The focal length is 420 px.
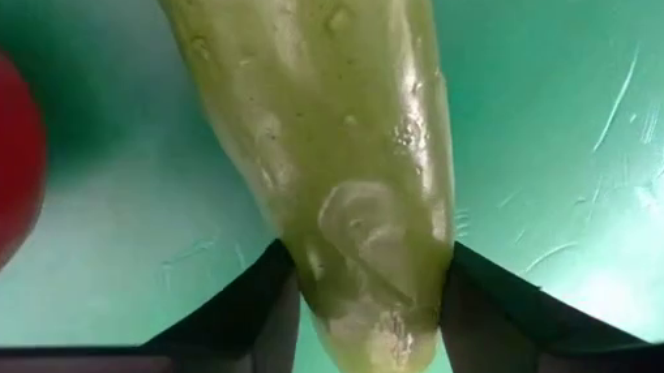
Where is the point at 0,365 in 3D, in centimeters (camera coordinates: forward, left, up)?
(3.5, 2.7, -1.5)

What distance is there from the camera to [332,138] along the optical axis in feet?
0.251

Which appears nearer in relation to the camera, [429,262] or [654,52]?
[429,262]

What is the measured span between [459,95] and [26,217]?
0.107 m

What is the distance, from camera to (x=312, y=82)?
0.072 meters

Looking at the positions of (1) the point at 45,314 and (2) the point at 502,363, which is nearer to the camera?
(2) the point at 502,363

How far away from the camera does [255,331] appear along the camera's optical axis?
62 millimetres

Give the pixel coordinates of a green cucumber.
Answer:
(351, 112)

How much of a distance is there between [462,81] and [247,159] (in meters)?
0.067

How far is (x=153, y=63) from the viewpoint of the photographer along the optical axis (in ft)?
0.348

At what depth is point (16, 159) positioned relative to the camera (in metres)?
0.078

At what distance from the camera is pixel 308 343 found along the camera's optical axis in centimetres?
14.2

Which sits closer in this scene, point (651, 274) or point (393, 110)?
point (393, 110)

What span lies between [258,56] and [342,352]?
6.8 centimetres

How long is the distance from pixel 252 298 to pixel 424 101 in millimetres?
47

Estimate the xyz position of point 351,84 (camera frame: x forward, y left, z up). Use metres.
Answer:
(0.072, -0.003, 0.017)

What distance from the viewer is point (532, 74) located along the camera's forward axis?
0.386ft

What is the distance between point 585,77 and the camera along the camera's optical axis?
12.0cm
